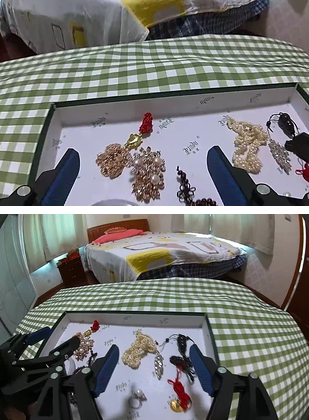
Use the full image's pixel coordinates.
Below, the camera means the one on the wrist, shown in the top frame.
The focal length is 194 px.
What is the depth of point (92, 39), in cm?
54.2
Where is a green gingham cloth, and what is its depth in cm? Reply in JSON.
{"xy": [129, 66], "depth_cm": 31.3}
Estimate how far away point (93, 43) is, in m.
0.550
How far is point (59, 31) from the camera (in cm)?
67.7
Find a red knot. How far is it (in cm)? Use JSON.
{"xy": [141, 132], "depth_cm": 20.5}
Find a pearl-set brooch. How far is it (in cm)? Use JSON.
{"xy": [149, 174], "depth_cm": 16.9}
